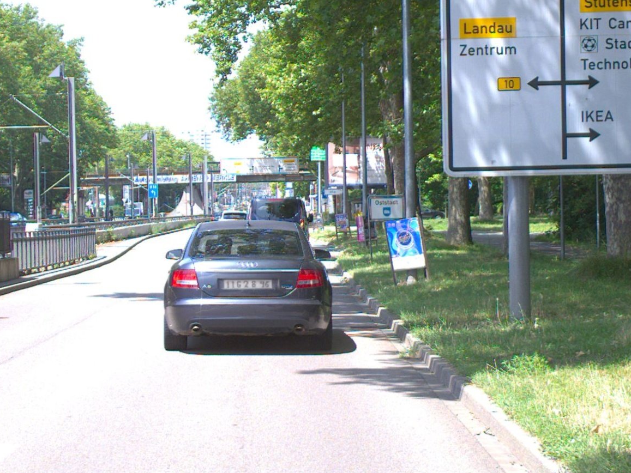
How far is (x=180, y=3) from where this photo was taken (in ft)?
248

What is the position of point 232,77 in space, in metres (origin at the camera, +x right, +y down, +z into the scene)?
(-3.25, -6.13, 72.59)

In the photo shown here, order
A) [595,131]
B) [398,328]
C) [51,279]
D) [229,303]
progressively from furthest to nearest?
[51,279], [398,328], [595,131], [229,303]

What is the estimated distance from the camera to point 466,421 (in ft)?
45.3

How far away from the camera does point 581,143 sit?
21896 mm

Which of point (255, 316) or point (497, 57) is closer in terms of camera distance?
point (255, 316)

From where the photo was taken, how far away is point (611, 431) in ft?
37.1

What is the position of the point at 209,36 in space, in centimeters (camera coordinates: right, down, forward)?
(-414, -778, 7308)

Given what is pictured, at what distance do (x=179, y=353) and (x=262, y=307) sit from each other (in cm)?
156

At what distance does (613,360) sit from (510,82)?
662 centimetres

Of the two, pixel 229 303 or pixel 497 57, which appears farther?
pixel 497 57

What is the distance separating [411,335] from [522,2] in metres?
4.17

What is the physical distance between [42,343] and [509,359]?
680 cm

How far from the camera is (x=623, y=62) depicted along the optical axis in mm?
21836

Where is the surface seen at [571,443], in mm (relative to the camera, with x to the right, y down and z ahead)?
(1511, 1215, 11077)

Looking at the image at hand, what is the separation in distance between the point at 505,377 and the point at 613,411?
8.67ft

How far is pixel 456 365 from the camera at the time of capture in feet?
57.7

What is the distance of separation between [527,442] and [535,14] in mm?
10791

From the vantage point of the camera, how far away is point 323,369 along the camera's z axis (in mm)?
18306

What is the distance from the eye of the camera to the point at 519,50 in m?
21.9

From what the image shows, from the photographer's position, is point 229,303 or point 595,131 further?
point 595,131

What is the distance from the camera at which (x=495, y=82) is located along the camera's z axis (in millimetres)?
21934

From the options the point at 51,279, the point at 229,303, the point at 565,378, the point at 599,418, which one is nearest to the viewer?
the point at 599,418
